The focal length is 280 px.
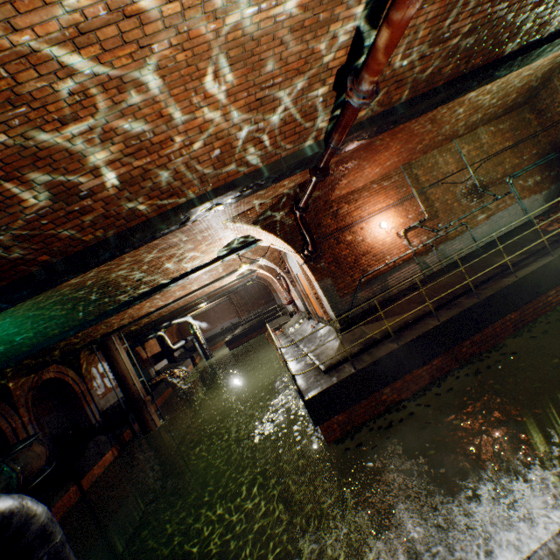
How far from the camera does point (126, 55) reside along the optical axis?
83.2 inches

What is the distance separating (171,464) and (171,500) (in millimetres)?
1713

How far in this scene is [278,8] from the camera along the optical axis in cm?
235

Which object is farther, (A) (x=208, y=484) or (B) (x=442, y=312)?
(A) (x=208, y=484)

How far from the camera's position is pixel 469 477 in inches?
275

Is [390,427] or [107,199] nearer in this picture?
[107,199]

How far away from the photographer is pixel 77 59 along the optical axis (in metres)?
1.98

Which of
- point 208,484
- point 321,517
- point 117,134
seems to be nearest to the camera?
point 117,134

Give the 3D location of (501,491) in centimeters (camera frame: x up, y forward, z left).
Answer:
(-516, 684, -542)

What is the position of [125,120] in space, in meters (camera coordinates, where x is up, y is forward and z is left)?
(1.50, 2.63, 1.45)

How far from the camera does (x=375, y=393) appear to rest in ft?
22.6

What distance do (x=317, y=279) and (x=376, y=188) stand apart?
12.6ft

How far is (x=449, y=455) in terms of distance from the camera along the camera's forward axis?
696cm

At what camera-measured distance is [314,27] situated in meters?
2.70

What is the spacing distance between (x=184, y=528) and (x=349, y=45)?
17.6m

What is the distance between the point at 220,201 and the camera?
4.39 metres

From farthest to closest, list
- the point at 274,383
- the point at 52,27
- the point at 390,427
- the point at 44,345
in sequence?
the point at 274,383, the point at 44,345, the point at 390,427, the point at 52,27

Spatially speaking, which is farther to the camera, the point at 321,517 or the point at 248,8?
the point at 321,517

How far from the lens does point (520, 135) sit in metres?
10.3

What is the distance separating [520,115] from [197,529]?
21.3m

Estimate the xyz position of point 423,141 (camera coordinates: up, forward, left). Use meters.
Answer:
(4.39, 8.86, -4.55)

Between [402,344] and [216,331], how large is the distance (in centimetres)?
3868

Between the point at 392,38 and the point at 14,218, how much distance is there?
413cm
